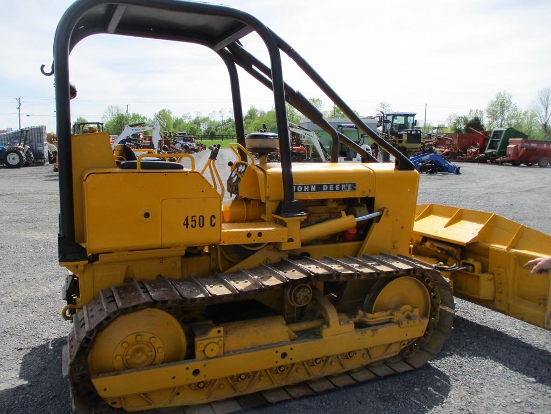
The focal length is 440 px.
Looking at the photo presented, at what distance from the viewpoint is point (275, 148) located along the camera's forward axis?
13.8 feet

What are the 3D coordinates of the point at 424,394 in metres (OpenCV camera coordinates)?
(1.23, 1.54, 3.59)

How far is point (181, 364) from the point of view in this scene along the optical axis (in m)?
3.15

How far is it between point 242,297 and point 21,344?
2.62 meters

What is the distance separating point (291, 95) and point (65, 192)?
89.6 inches

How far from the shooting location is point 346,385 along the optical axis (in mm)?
3705

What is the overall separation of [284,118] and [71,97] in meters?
1.75

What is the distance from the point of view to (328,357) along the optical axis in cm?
375

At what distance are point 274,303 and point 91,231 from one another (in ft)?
5.64

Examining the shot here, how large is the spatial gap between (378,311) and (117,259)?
7.61 ft

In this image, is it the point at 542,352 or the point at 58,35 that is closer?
the point at 58,35

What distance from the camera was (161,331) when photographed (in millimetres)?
3256

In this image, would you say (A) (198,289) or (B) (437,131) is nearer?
(A) (198,289)

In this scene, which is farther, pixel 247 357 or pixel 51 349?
pixel 51 349

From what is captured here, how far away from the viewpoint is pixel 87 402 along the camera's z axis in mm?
3074

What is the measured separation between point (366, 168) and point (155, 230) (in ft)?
7.30

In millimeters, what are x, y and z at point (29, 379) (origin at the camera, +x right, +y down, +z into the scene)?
(-2116, 1481, 3754)

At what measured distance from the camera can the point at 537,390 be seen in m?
3.67

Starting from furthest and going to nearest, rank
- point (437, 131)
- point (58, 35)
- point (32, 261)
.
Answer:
1. point (437, 131)
2. point (32, 261)
3. point (58, 35)

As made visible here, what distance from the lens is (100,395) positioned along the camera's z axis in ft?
9.82

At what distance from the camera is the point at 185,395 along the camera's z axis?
3.31 meters

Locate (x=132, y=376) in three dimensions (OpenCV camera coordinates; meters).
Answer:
(-1.00, 1.18, 3.04)

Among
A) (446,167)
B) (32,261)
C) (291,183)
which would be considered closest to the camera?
(291,183)
